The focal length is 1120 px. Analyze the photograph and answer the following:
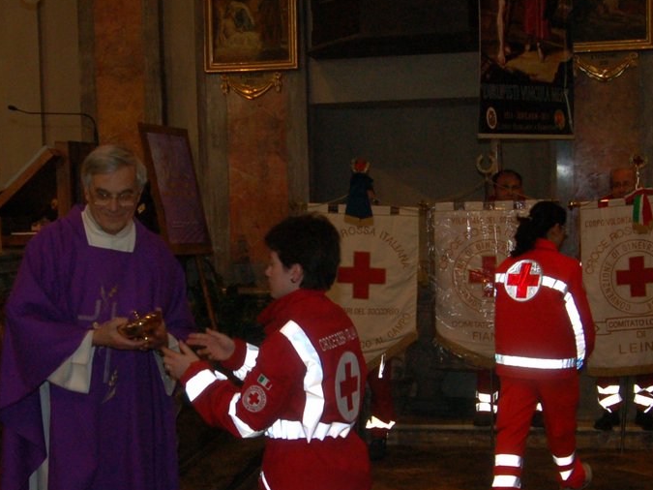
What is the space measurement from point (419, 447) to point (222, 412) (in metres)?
5.17

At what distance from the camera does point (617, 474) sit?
738cm

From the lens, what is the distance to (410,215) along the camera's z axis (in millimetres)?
8205

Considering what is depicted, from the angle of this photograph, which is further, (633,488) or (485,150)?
(485,150)

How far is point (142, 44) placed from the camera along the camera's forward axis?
10.6m

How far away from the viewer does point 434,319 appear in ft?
27.5

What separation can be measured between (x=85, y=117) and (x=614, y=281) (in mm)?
5348

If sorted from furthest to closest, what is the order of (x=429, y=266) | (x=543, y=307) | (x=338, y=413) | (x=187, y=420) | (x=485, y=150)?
1. (x=485, y=150)
2. (x=429, y=266)
3. (x=187, y=420)
4. (x=543, y=307)
5. (x=338, y=413)

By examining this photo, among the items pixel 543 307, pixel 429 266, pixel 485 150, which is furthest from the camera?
pixel 485 150

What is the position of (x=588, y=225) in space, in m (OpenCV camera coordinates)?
(1.86, -0.13, 8.21)

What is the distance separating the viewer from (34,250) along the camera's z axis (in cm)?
381

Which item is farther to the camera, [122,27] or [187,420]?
[122,27]

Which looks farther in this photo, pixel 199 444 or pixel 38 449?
pixel 199 444

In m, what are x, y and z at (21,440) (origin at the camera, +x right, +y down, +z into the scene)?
(-1.07, 0.68, 3.80)

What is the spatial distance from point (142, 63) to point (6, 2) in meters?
1.82

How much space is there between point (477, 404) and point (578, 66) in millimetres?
2771

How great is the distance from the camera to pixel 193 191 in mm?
7630

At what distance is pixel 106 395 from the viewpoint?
381 cm

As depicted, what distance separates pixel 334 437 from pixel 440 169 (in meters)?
7.70

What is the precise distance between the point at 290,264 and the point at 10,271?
2.74 meters

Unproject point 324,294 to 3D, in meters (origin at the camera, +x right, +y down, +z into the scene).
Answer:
(-0.01, 0.16, 3.63)

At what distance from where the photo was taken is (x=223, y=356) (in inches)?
133

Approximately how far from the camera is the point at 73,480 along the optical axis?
3.71 metres
